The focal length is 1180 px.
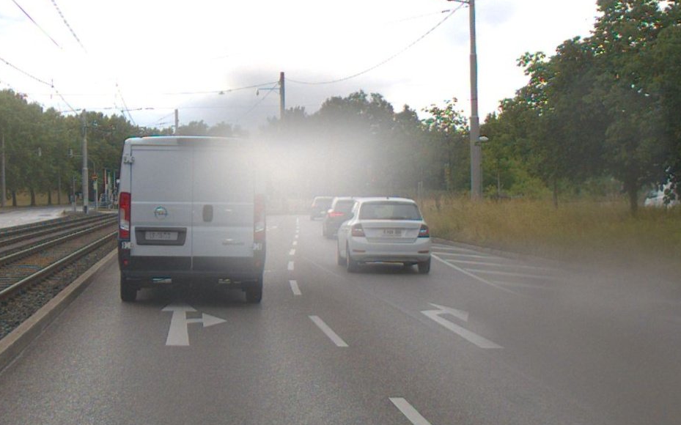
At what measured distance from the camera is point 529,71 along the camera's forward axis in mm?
47734

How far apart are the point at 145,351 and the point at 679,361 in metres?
5.06

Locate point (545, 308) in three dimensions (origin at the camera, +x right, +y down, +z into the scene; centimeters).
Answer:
(277, 124, 1656)

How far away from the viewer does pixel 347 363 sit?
10.8m

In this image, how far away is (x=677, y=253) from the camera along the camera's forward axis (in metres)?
22.2

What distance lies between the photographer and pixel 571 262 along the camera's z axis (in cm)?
2594

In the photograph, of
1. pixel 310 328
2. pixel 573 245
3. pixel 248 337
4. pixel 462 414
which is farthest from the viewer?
pixel 573 245

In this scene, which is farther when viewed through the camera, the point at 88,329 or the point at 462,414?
the point at 88,329

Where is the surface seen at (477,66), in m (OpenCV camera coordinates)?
(7.04, -7.22, 62.19)

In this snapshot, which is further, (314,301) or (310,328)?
(314,301)

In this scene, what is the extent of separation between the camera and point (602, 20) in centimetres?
3583

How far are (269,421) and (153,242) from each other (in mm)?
7503

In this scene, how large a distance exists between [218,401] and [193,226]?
22.1 feet

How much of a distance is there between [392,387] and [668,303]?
9134 mm

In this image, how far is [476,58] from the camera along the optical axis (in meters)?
62.3

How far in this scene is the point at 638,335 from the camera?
44.6 ft

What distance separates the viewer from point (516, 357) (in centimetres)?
1152

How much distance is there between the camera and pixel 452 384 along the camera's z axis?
32.1ft

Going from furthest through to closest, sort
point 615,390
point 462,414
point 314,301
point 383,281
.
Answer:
point 383,281
point 314,301
point 615,390
point 462,414

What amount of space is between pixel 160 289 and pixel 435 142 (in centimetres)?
5289

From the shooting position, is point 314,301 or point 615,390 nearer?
point 615,390

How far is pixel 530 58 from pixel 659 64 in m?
21.1

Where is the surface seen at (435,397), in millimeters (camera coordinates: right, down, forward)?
(708, 1330, 9074)
